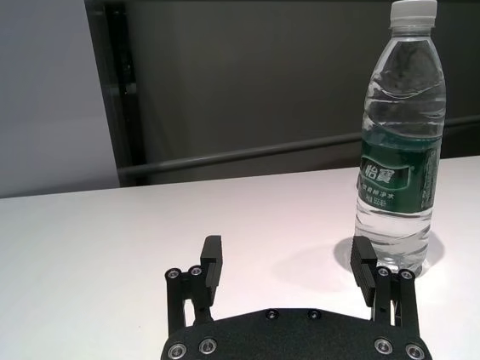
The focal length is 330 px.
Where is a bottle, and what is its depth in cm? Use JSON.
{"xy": [405, 100], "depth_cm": 23.6}
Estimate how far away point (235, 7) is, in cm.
79.7
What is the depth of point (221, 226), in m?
0.37
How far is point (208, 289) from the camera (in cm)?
14.0
